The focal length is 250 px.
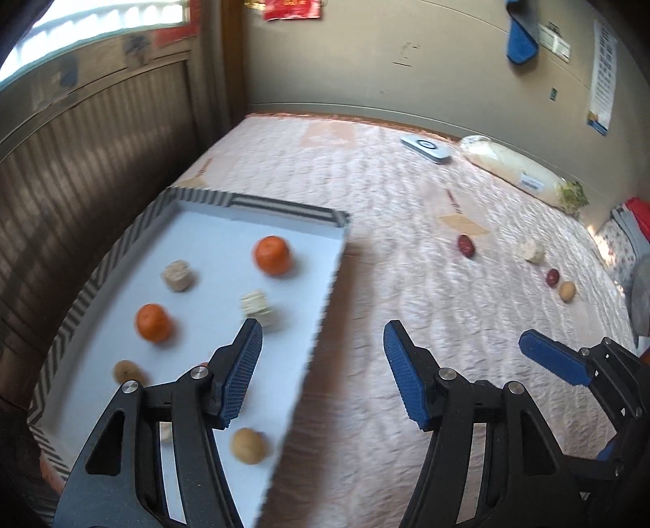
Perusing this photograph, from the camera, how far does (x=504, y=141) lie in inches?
24.12

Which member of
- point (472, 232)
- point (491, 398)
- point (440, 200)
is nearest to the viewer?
point (491, 398)

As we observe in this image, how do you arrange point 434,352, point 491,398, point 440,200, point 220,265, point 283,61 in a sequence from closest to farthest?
1. point 491,398
2. point 434,352
3. point 220,265
4. point 440,200
5. point 283,61

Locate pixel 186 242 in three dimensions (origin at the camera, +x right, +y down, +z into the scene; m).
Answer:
(-0.147, -0.025, 0.245)

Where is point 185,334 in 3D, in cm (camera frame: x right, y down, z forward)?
(-11.2, 5.7, 18.0)

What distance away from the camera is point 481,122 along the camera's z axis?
591 millimetres

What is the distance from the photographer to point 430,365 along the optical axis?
8.0 centimetres

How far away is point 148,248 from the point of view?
236 millimetres

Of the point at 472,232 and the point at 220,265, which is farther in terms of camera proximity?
the point at 472,232

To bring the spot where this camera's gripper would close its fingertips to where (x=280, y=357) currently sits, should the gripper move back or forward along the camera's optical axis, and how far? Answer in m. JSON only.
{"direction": "forward", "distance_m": 0.045}

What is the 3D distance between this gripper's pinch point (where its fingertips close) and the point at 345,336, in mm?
65

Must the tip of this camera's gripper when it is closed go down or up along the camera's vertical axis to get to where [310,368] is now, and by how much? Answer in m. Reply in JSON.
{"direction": "down", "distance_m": 0.040}

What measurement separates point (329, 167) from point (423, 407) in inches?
13.72

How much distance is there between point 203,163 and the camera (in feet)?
1.205

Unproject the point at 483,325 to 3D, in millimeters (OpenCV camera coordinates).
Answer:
(153, 57, 196)

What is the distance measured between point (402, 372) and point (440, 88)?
79.9 centimetres

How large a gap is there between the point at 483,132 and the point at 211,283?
2.885ft

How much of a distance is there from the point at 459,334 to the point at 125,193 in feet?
1.754

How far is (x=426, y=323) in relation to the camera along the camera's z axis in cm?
19.9

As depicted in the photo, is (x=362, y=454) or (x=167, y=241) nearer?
(x=362, y=454)

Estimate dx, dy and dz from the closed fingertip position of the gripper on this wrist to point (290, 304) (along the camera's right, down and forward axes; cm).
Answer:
(-2.6, -0.3, 7.4)

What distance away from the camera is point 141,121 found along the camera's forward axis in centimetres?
32.0

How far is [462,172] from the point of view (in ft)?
1.267

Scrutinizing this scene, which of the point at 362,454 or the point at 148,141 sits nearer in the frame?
the point at 362,454

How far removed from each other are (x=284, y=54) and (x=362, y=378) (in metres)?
0.798

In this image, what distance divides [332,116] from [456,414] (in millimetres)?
615

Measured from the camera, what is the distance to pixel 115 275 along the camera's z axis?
0.198 meters
